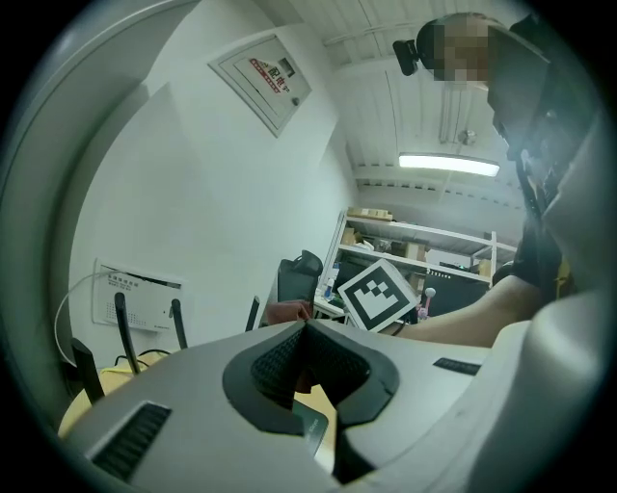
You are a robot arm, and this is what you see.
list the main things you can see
gripper jaws, person, black-and-white marker, shelves, ceiling light, wall panels

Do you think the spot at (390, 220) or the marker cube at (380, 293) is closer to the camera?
marker cube at (380, 293)

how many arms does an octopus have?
An octopus has eight arms.

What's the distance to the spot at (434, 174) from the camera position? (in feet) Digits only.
5.4

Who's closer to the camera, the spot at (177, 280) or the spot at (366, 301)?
spot at (366, 301)

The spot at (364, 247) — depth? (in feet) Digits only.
6.0

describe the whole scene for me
It's a fisheye view from a gripper in an indoor workspace with white walls and a lit ceiling light. A person with a blurred face leans in from the right, with a black-and-white square marker near their arm. Behind them is shelving with assorted items, and there are panels on the left wall.

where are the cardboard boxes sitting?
They're on the white shelving unit at the back of the room.

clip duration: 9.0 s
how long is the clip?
9.0 s

